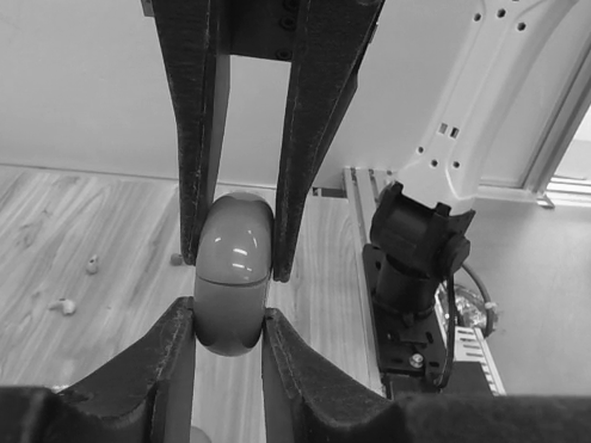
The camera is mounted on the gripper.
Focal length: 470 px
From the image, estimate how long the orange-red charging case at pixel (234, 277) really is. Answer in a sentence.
The length of the orange-red charging case at pixel (234, 277) is about 4.6 centimeters.

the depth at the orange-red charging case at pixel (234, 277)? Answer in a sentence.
The distance between the lens and the orange-red charging case at pixel (234, 277) is 12.1 centimeters.

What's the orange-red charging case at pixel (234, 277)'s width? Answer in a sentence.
Measured across, the orange-red charging case at pixel (234, 277) comes to 2.0 centimeters.

